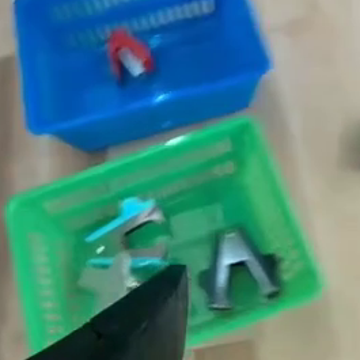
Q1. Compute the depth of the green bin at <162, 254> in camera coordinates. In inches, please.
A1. It's 10.9 inches away.

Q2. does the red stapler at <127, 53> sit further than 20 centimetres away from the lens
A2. Yep

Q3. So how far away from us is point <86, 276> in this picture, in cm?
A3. Close to 27.7 centimetres.

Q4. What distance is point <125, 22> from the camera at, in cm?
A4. Its depth is about 35.3 centimetres.

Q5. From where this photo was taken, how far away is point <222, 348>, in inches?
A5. Its depth is about 10.5 inches.

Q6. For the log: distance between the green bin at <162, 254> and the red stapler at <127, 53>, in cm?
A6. Around 15.8 centimetres.

